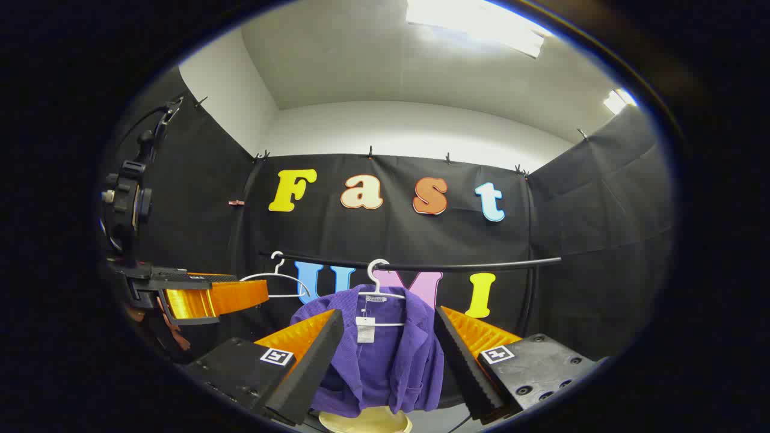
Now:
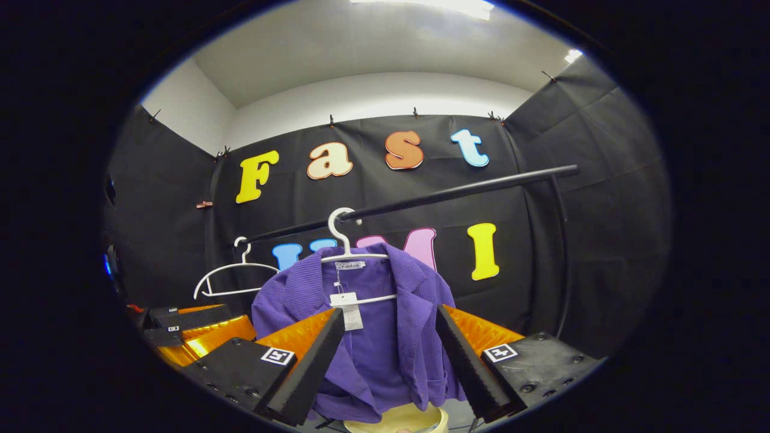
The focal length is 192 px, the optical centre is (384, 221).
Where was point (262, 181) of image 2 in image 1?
[297, 197]
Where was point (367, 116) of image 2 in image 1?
[403, 154]
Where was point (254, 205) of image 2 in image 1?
[285, 216]
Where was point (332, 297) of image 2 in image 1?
[357, 318]
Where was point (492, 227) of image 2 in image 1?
[492, 277]
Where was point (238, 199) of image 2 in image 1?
[271, 207]
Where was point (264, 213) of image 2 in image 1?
[295, 227]
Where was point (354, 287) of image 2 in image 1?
[375, 314]
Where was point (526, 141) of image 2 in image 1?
[543, 200]
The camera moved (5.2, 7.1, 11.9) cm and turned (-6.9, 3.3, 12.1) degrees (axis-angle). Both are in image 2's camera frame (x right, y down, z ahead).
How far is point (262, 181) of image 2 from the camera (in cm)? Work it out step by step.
Match in image 1: (297, 197)
Lens distortion: too large to triangulate
Estimated depth ≈ 80.4 cm
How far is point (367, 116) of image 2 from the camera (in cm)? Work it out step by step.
Match in image 1: (403, 154)
Lens distortion: too large to triangulate
Estimated depth ≈ 97.1 cm
